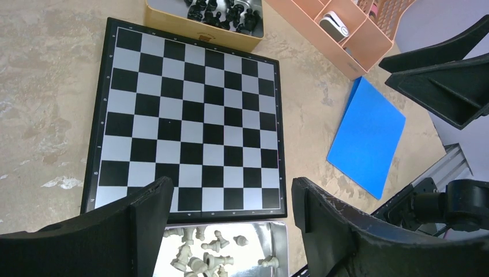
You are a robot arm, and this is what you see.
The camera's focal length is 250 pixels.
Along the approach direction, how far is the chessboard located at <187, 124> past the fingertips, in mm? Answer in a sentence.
For the fingertips to be even with the chessboard located at <187, 124>, the arm must advance 178 mm.
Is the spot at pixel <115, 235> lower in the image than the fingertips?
Yes.
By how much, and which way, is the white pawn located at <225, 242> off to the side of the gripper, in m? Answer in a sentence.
The left/right gap between the gripper fingers and the white pawn located at <225, 242> measures 0.024 m left.
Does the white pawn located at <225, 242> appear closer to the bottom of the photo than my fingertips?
Yes.
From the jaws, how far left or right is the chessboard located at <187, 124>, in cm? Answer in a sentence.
Laterally, the chessboard located at <187, 124> lies away from the gripper tips by 7.9 cm left.
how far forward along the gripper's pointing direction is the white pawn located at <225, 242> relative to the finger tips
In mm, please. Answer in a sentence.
Depth-wise, along the approach, the white pawn located at <225, 242> lies in front of the fingers by 47 mm.
